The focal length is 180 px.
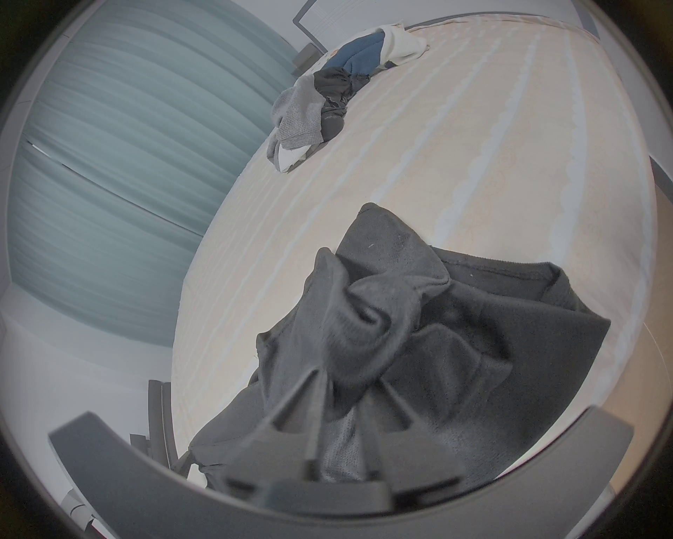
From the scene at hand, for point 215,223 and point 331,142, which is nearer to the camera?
point 331,142

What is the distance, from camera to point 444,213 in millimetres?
124

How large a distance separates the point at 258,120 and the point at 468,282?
1.648 metres

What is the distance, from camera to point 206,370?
1.044 ft

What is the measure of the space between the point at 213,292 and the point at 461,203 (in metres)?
0.532

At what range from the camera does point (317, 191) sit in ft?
0.820

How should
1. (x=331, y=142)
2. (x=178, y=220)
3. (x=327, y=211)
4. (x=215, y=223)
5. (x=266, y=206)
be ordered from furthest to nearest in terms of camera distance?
1. (x=178, y=220)
2. (x=215, y=223)
3. (x=266, y=206)
4. (x=331, y=142)
5. (x=327, y=211)

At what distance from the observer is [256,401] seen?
15.3 centimetres

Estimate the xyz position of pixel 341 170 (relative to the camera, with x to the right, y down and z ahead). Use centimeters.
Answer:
(0.8, -13.7, 23.1)

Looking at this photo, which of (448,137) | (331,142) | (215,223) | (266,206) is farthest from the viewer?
(215,223)

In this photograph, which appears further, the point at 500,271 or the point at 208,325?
the point at 208,325

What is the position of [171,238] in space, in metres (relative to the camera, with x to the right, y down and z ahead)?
(-1.385, -0.267, 1.184)

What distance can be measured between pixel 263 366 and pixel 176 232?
5.505 ft

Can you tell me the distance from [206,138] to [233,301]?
4.648ft

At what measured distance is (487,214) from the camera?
0.331 feet

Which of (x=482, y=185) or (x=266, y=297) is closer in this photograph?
(x=482, y=185)

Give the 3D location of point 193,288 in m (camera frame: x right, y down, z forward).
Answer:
(-0.660, 0.084, 0.704)

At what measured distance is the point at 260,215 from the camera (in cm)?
37.1

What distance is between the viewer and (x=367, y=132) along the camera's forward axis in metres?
0.230

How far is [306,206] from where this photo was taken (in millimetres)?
254

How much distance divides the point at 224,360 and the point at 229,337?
0.141ft

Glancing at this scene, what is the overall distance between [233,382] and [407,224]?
1.027 feet

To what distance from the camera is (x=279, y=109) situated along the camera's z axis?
29.6 centimetres
